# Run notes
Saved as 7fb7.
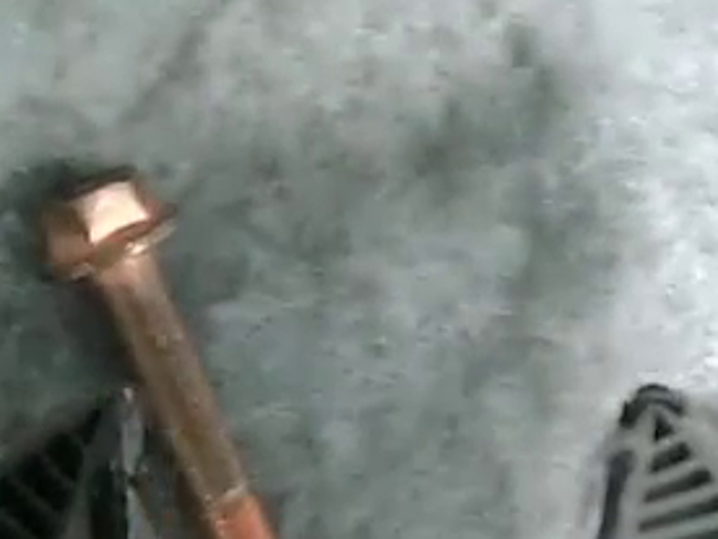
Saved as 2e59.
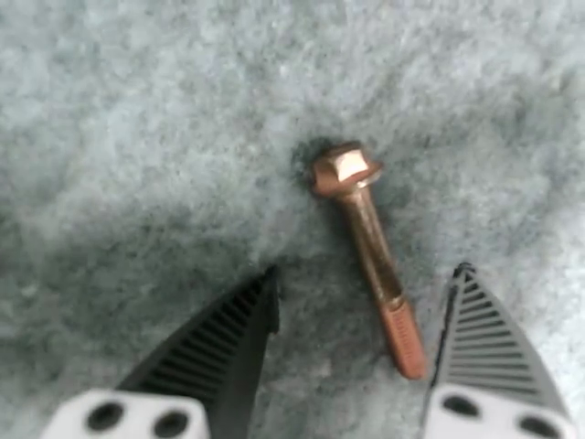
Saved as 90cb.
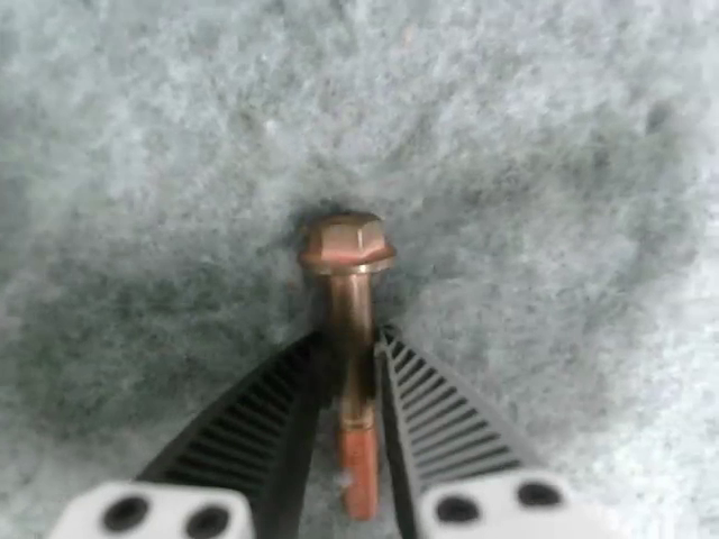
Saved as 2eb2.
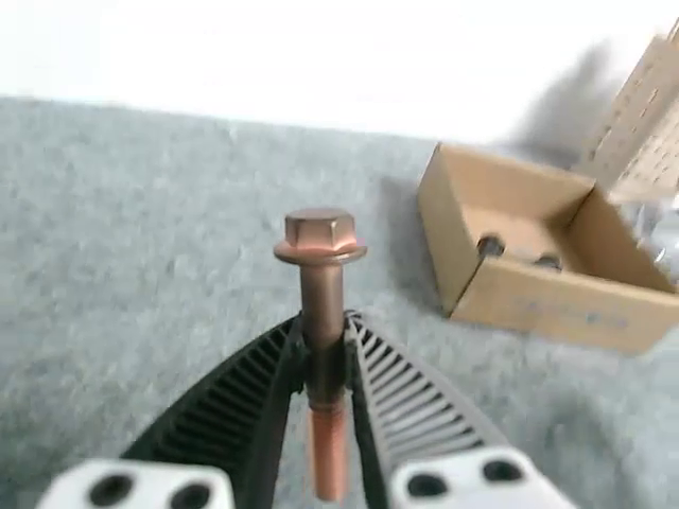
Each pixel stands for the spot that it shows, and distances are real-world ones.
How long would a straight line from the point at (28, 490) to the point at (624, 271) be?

Approx. 39.3 centimetres

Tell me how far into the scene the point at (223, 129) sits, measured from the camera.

Approx. 42.5 centimetres

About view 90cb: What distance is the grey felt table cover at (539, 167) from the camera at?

Approx. 11.2 centimetres

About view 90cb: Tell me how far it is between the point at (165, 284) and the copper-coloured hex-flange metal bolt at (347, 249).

Approx. 4.0 centimetres

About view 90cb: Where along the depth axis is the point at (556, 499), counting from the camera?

Approx. 7.3 centimetres

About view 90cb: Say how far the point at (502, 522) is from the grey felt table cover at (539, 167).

Approx. 7.4 centimetres

